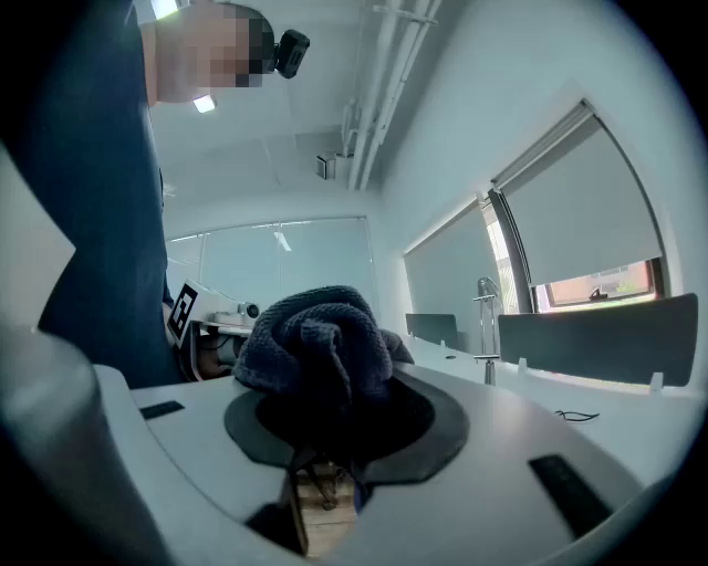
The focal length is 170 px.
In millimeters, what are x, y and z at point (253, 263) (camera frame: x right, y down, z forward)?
(-1328, -226, 2022)

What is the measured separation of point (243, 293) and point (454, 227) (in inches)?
96.10

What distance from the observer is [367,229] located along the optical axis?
89.37 inches

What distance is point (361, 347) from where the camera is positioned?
0.08 metres

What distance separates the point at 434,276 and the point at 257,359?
66.23 inches

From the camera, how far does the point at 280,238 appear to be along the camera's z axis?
211.4 centimetres

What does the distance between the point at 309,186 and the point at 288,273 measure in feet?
4.49

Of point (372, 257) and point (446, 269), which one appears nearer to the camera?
point (446, 269)

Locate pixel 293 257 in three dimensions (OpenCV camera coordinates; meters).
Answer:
(-0.784, -0.309, 2.095)

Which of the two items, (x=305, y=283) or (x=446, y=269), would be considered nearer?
(x=446, y=269)

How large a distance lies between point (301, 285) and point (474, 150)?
209.6 centimetres

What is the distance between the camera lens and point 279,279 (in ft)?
6.66

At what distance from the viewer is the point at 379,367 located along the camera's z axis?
7.5 cm

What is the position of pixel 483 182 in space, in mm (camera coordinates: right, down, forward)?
(823, -619, 805)

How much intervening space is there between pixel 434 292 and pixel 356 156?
5.791 ft

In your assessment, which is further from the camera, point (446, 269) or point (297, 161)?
point (297, 161)

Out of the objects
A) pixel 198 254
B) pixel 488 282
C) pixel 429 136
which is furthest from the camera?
pixel 198 254

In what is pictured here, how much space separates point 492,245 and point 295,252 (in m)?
2.06

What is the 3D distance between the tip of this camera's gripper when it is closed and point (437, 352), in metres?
1.25

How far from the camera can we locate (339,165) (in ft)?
6.99

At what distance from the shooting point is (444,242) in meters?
1.34

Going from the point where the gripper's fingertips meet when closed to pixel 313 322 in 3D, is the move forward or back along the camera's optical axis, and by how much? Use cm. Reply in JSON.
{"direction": "back", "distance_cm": 3.0}

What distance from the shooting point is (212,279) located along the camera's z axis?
1.94 metres

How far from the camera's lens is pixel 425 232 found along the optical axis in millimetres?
1511

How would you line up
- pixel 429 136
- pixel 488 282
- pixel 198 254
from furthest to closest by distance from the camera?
pixel 198 254 > pixel 429 136 > pixel 488 282

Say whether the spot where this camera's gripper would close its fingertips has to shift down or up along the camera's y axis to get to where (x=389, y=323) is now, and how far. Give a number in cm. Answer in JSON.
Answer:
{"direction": "down", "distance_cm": 50.4}

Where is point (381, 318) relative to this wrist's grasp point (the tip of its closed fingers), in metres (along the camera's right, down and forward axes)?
(0.359, 0.441, 1.990)
